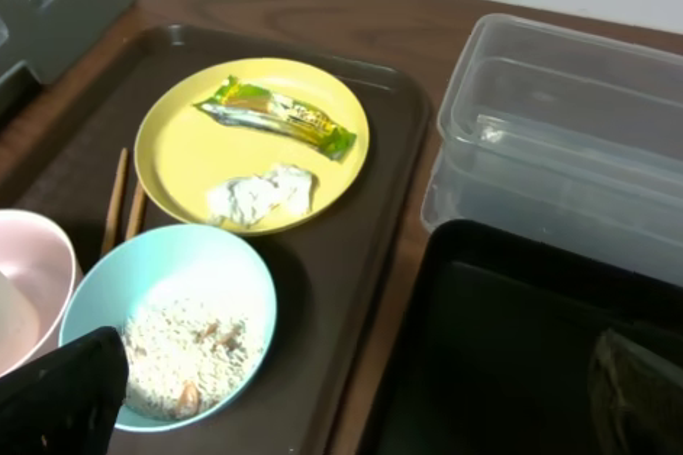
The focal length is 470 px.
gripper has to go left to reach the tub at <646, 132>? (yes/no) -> No
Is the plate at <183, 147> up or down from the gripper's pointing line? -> Down
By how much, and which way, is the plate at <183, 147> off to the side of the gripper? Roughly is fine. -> Left by 139mm
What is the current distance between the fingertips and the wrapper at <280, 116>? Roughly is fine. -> 317mm
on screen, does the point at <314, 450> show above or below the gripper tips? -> Below
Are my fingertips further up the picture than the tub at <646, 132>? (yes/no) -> No
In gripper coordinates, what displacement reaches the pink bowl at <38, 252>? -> Left by 210mm, down by 90mm and forward by 196mm
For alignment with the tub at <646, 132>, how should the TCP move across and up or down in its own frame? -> Right by 223mm and down by 29mm
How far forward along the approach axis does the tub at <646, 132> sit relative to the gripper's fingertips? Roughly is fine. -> 275mm
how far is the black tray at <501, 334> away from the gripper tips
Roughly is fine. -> 237mm
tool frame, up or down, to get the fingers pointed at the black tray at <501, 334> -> Down
